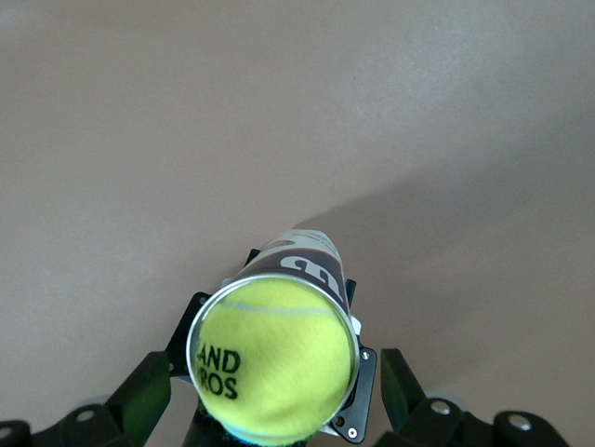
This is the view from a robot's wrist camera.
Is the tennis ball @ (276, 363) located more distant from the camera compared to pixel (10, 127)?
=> No
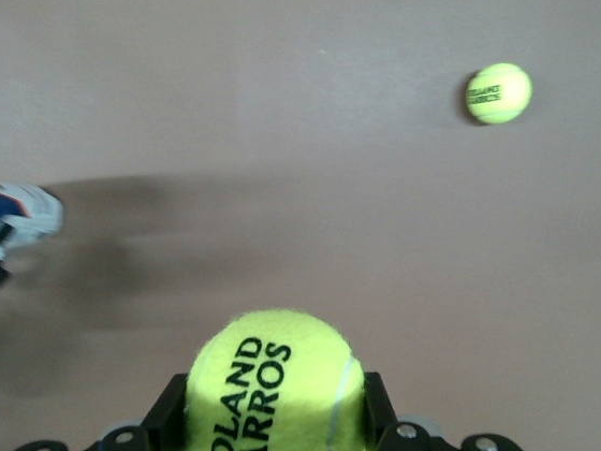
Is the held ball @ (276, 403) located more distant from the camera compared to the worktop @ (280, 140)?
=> No
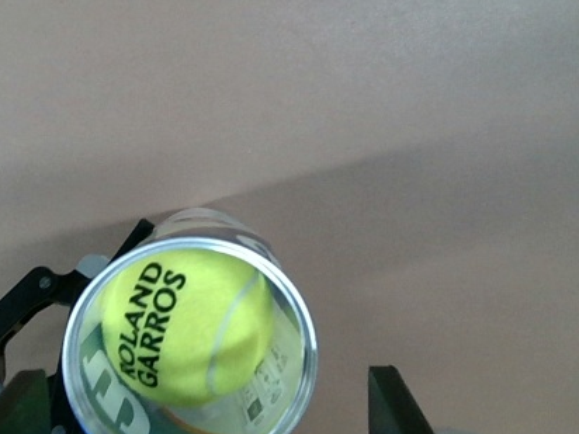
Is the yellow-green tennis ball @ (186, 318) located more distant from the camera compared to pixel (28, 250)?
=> No
